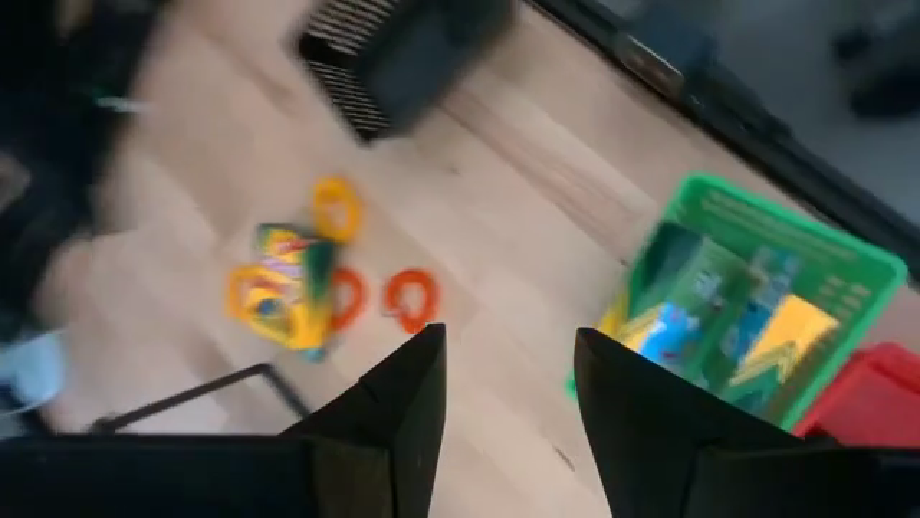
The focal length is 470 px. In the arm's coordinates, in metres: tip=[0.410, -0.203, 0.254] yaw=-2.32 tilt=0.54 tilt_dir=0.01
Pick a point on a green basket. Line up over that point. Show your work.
Green basket: at (851, 278)
Going straight down, the gripper lands at: (608, 299)
Offset right in the picture ≈ 0.126 m
Offset up in the picture ≈ 0.015 m
Picture right, in the arm's axes = (cos(yaw), sin(yaw)) = (cos(-2.32), sin(-2.32)) = (-0.681, -0.732)
Picture up, in the arm's axes = (-sin(yaw), cos(yaw)) = (0.732, -0.681)
Move = offset right × picture right + offset up × picture up = 0.126 × (-0.681, -0.732) + 0.015 × (0.732, -0.681) = (-0.075, -0.102) m
Goal = tip + move = (0.410, -0.203) + (-0.075, -0.102) = (0.335, -0.305) m
Distance to move = √((-0.075)² + (-0.102)²) = 0.127 m
Lined up before the move (within 0.02 m)? 0.127 ≥ 0.02, so no
